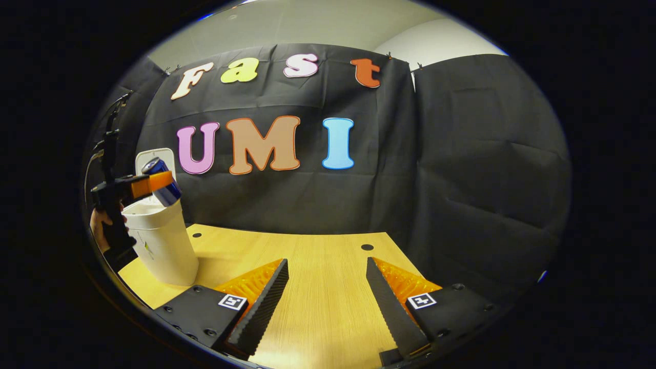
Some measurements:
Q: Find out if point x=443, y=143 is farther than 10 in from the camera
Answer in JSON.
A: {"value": true}
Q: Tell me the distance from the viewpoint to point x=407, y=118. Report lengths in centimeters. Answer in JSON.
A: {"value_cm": 77.9}
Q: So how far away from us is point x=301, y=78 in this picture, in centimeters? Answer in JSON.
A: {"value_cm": 68.0}
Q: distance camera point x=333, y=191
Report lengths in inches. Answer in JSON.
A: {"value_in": 34.0}
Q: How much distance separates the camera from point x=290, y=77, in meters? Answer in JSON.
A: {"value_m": 0.676}
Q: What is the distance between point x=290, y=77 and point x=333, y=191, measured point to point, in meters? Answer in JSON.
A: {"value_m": 0.768}
